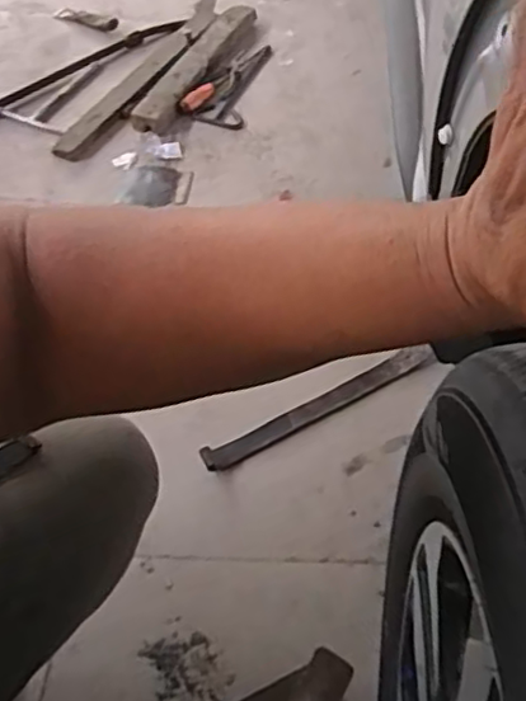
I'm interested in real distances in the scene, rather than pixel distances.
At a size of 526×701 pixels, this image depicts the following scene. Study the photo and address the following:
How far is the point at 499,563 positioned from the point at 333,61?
4.491 feet

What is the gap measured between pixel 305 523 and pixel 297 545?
0.093 ft

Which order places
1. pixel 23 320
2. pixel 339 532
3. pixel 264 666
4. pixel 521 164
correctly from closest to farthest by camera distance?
pixel 521 164, pixel 23 320, pixel 264 666, pixel 339 532

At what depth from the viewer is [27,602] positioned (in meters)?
0.599

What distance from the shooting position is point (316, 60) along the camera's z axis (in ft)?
4.964

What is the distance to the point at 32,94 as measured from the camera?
142.2 centimetres

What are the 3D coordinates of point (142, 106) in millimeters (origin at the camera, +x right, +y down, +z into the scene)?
(-218, -452, 1372)

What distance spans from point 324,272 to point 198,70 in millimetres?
1276

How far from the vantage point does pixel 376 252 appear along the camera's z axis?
0.287 metres

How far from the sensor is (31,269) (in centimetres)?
31.8

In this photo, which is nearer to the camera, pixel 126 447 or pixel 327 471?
pixel 126 447

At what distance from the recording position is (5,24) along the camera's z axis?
1589mm

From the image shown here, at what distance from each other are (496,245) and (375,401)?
2.658 feet

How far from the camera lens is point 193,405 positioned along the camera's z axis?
1.016 m

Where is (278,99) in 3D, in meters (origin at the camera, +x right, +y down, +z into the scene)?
(0.033, -0.502, 1.455)

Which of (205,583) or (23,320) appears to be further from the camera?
(205,583)

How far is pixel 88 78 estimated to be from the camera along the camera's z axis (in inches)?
57.42

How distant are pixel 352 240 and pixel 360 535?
0.707 m

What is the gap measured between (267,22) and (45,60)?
476 millimetres

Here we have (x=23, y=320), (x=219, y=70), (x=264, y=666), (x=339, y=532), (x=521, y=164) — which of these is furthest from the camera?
(x=219, y=70)

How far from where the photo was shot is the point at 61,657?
0.888 m

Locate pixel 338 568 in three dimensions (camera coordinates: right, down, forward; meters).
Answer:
(0.093, 0.252, 0.911)
